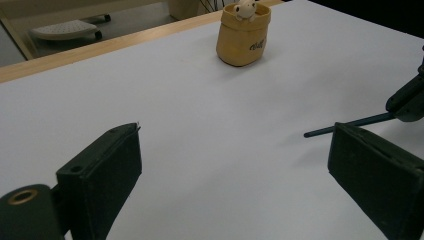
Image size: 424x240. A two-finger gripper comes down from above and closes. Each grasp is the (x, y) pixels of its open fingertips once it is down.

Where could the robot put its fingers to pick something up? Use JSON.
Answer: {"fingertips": [[310, 127], [321, 146]]}

